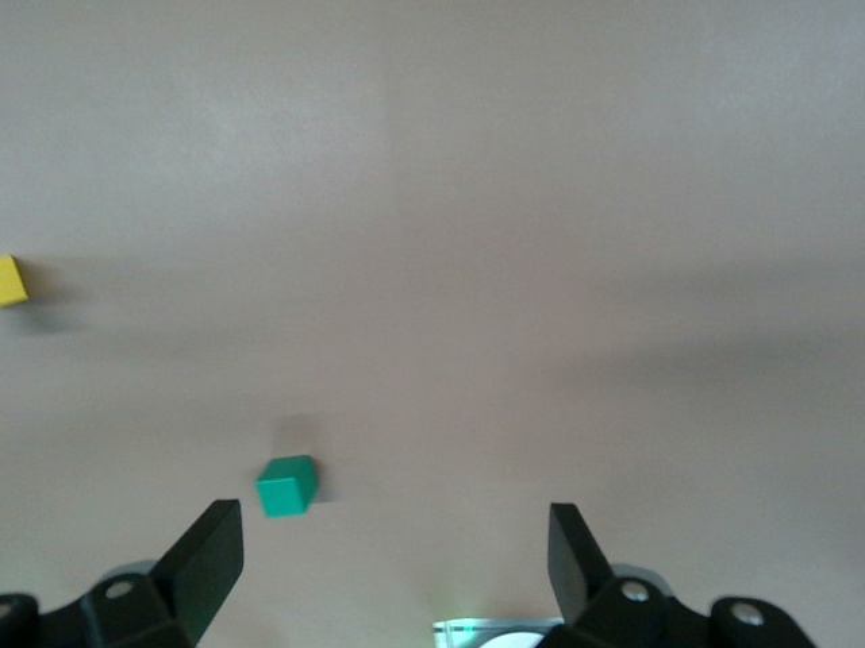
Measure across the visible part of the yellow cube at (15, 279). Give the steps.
Actual span ≈ 5.2 cm
Edge pixels: (15, 258), (15, 304)
Apparent span = 304 - 258 = 46 px
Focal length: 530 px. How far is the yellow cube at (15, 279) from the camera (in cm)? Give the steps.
Distance = focal length * actual span / apparent span = 530 * 5.2 / 46 = 59.9 cm
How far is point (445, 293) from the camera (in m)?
0.550
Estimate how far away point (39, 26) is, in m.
0.509
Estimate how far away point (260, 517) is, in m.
0.645
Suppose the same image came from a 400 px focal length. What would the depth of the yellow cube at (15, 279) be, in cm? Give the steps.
Distance = focal length * actual span / apparent span = 400 * 5.2 / 46 = 45.2 cm
